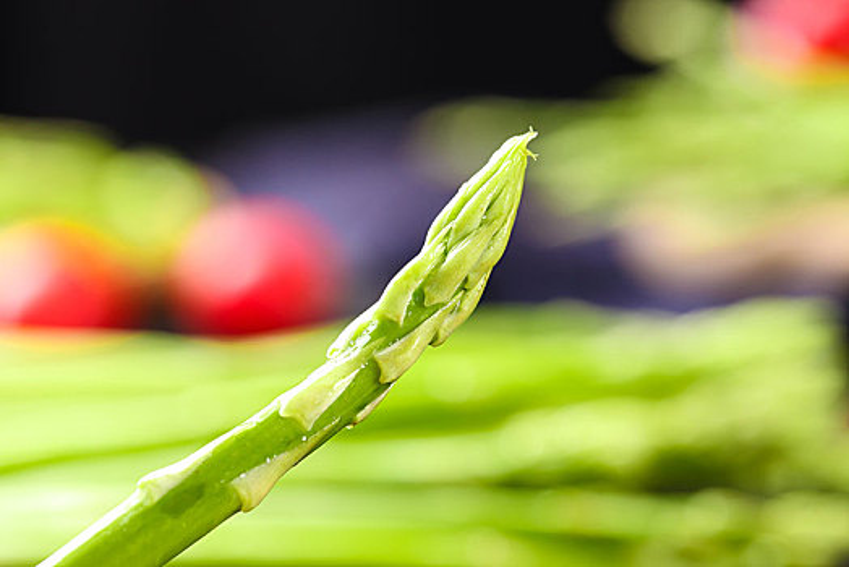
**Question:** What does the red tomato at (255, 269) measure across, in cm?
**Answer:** 3.7 centimeters

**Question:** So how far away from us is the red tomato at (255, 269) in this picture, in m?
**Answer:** 0.389 meters

